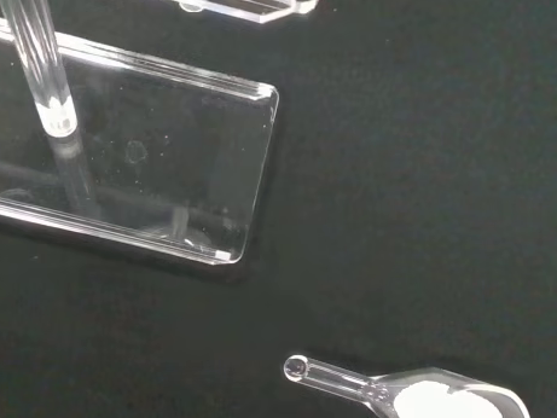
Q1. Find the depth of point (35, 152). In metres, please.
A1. Looks like 0.348 m.

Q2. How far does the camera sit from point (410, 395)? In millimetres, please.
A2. Estimated at 324 mm.

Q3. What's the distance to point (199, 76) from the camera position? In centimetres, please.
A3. 37.5 cm from the camera.

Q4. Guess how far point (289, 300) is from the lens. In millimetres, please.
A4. About 341 mm.

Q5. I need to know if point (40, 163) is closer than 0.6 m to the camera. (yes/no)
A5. yes

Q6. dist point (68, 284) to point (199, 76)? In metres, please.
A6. About 0.124 m apart.

